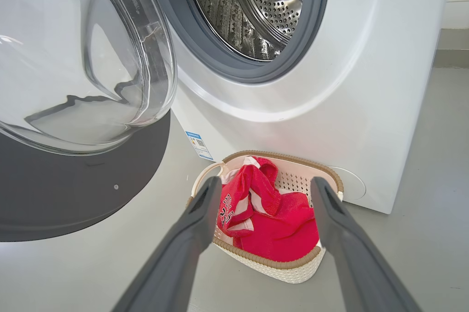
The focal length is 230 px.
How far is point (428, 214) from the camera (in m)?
0.47
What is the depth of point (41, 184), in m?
0.25
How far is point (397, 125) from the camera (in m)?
0.33
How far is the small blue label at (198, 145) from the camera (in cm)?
78.6
